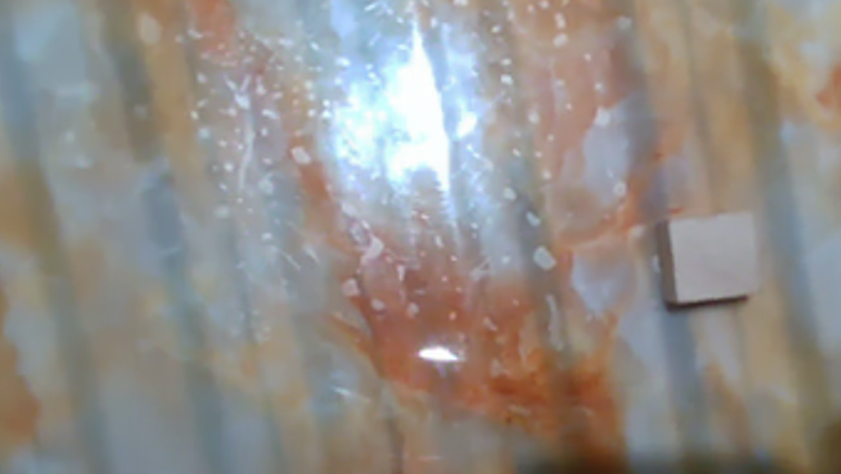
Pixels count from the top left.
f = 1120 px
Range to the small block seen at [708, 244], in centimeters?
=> Along the camera's viewing axis, the small block seen at [708, 244] is 39.2 centimeters out.
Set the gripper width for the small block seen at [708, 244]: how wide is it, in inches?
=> For the small block seen at [708, 244], the width is 1.3 inches.
